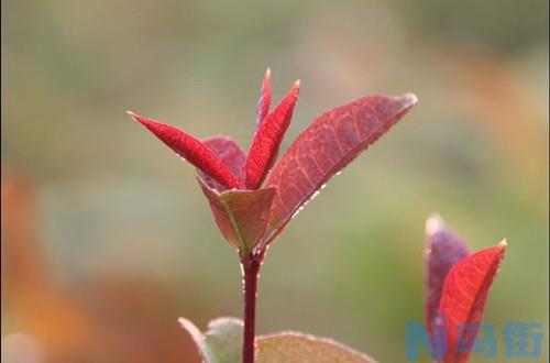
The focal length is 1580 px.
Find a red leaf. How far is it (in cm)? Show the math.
Location: (329, 151)
Edge pixels: (264, 239), (413, 95)
Size in pixels = √((413 - 264)² + (239 - 95)²) = 207 px
Physical size ≈ 3.2 cm
Depth = focal length × physical size / size in pixels = 1580 × 3.2 / 207 = 24.4 cm
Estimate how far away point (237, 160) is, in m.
0.251
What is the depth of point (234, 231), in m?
0.231
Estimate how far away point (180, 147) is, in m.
0.229
